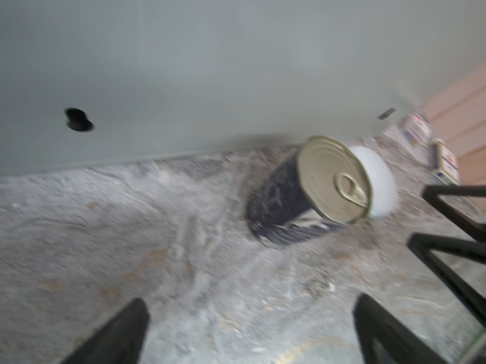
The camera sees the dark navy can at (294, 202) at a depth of 162 mm.
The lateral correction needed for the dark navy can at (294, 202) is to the right.
